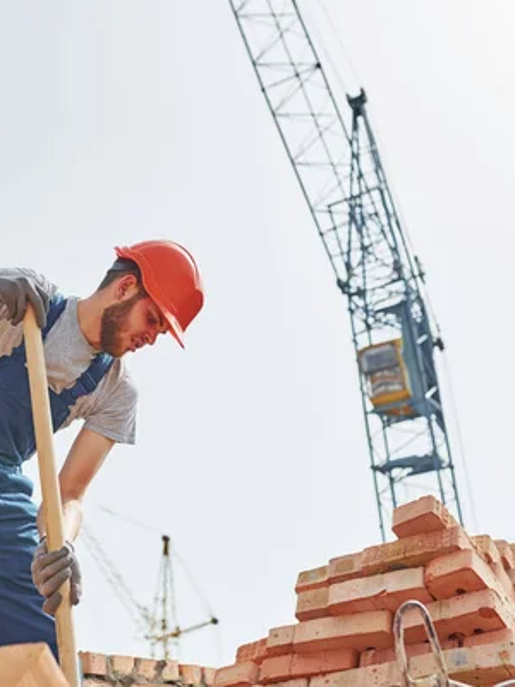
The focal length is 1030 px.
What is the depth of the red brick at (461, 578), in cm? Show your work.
Endpoints: (424, 581), (491, 569)
True size ≈ 22.1 cm
Size in pixels = √((491 − 424)² + (581 − 569)²) = 68 px
Distance = focal length × true size / size in pixels = 1030 × 22.1 / 68 = 334.8 cm
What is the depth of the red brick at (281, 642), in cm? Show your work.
Endpoints: (281, 626), (281, 654)
True size ≈ 10.6 cm
Size in pixels = 654 − 626 = 28 px
Distance = focal length × true size / size in pixels = 1030 × 10.6 / 28 = 389.9 cm
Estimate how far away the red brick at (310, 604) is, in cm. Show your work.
Endpoints: (311, 589), (311, 619)
True size ≈ 10.8 cm
Size in pixels = 619 − 589 = 30 px
Distance = focal length × true size / size in pixels = 1030 × 10.8 / 30 = 370.8 cm
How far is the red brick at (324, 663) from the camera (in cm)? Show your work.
Endpoints: (292, 666), (358, 659)
True size ≈ 23.3 cm
Size in pixels = √((358 − 292)² + (666 − 659)²) = 66 px
Distance = focal length × true size / size in pixels = 1030 × 23.3 / 66 = 363.6 cm
